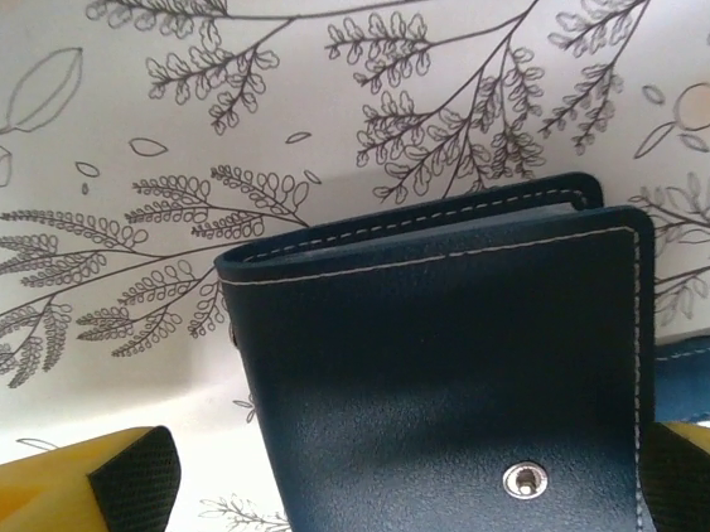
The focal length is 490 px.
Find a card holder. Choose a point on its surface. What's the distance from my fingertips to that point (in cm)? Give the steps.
Where the fingertips would meet: at (407, 447), depth ≈ 9.4 cm
Card holder: at (444, 343), depth ≈ 8.7 cm
Ahead = object depth − fingertip depth = 8.7 − 9.4 = -0.7 cm
Right of the fingertips ≈ 0.6 cm
Down from the fingertips ≈ -2.1 cm
Distance = √(ahead² + right² + down²) = √((-0.7)² + 0.6² + (-2.1)²) = 2.3 cm
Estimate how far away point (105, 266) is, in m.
0.102
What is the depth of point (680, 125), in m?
0.095
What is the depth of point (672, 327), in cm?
10.7
